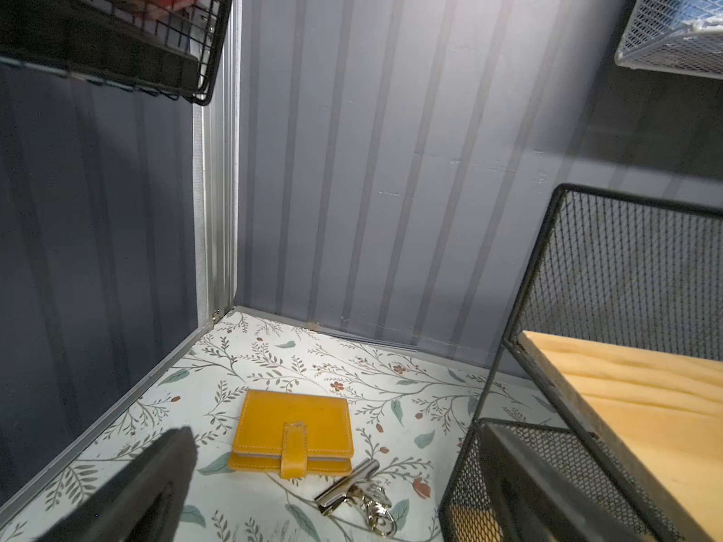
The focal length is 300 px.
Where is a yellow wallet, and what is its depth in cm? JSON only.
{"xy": [293, 439], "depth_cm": 26.8}
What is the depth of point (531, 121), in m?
0.350
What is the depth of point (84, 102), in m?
0.244
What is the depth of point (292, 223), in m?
0.455
